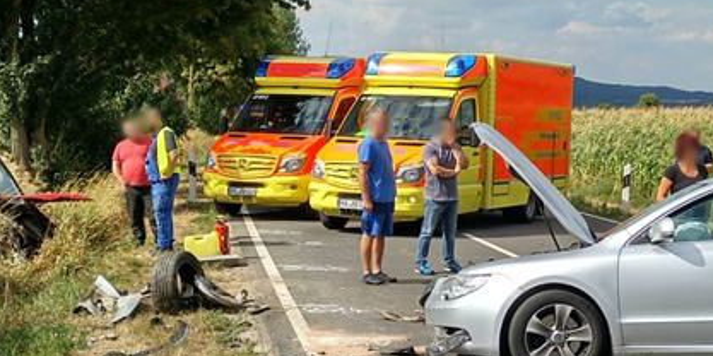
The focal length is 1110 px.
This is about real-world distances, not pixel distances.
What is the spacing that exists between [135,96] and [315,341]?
23017mm

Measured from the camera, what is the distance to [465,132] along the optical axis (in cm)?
1731

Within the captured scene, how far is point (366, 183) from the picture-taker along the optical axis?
11.9 metres

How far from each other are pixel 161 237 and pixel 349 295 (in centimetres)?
337

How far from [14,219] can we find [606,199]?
15750 mm

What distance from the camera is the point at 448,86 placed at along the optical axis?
17.5 metres

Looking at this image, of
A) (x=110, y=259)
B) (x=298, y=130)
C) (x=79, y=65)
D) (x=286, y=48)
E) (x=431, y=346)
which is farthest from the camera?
(x=286, y=48)

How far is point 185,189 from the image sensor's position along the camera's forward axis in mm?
26877

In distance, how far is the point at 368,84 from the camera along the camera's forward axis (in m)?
18.4

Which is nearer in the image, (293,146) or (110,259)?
(110,259)

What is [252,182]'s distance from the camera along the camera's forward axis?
19.1m

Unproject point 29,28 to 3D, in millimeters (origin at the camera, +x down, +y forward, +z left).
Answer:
(-3086, 23487, 6675)

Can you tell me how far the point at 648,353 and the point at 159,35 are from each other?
19001 mm

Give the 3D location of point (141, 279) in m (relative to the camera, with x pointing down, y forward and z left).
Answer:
(1.07, 12.15, 2.27)

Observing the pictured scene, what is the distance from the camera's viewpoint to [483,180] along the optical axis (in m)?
18.2

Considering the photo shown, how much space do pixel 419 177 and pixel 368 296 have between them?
5.45 metres

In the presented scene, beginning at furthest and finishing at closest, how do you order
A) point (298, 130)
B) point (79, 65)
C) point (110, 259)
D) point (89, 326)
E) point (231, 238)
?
point (79, 65) → point (298, 130) → point (231, 238) → point (110, 259) → point (89, 326)

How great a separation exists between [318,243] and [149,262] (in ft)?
11.2

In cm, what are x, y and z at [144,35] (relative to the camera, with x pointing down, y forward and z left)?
(-312, 2469, 460)

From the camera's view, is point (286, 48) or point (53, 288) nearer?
point (53, 288)

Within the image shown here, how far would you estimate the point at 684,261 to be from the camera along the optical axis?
7477 mm

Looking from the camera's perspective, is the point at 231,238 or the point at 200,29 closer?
the point at 231,238

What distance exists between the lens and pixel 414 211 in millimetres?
16793
